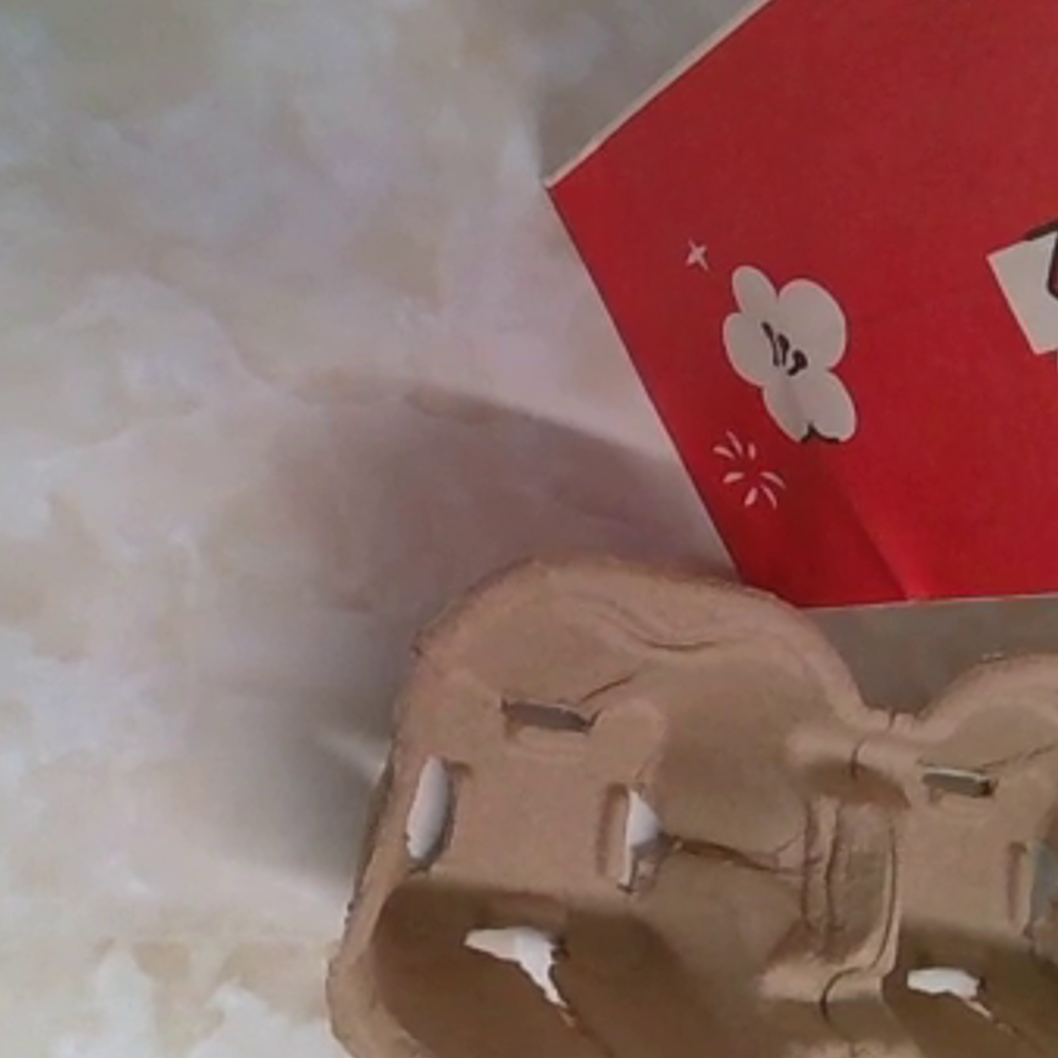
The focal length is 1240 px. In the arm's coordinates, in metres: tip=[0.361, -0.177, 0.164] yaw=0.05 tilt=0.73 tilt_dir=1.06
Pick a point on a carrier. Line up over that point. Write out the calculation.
Carrier: at (759, 856)
Going straight down, the gripper lands at: (152, 836)
Gap right in the image ≈ 0.117 m
Gap up in the image ≈ -0.005 m
Image right, in the arm's axes = (cos(yaw), sin(yaw)) = (cos(0.05), sin(0.05)) = (0.999, 0.050)
Image up, in the arm's axes = (-sin(yaw), cos(yaw)) = (-0.050, 0.999)
Move = gap right × image right + gap up × image up = 0.117 × (0.999, 0.050) + (-0.005) × (-0.050, 0.999) = (0.117, 0.001) m
Target = tip + move = (0.361, -0.177) + (0.117, 0.001) = (0.478, -0.176) m
Length of the move = √(0.117² + 0.001²) = 0.117 m
Lined up before moving (within 0.02 m)? 0.117 ≥ 0.02, so no
